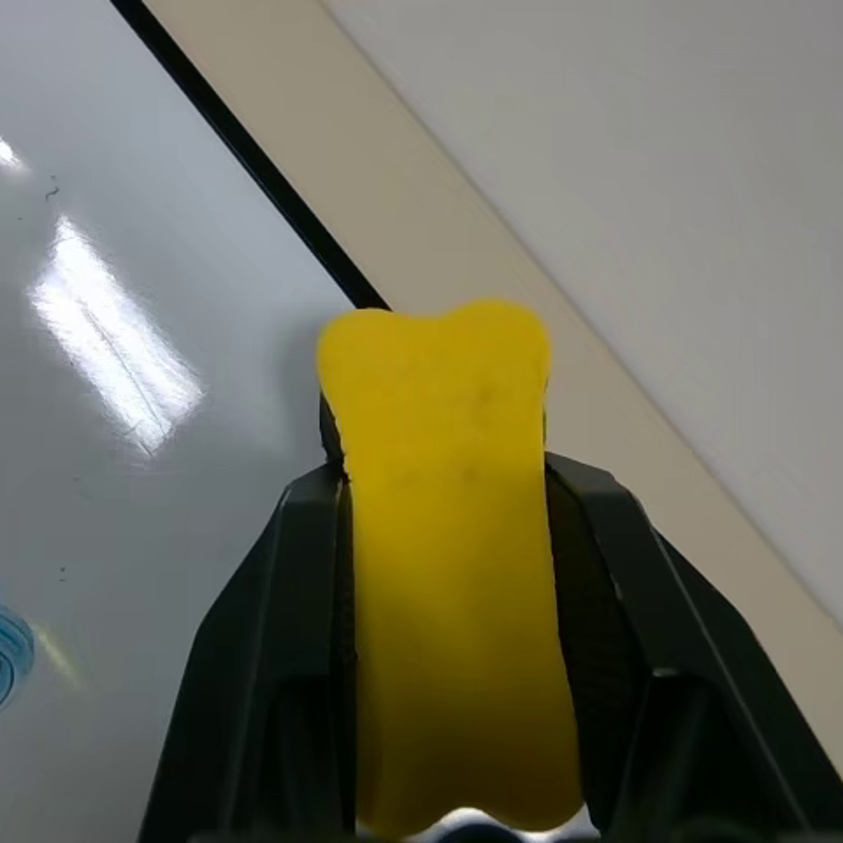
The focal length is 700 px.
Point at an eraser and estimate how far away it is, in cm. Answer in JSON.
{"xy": [446, 561], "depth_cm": 8.3}
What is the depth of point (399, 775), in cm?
7.4
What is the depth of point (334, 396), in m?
0.091
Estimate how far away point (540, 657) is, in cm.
7.8
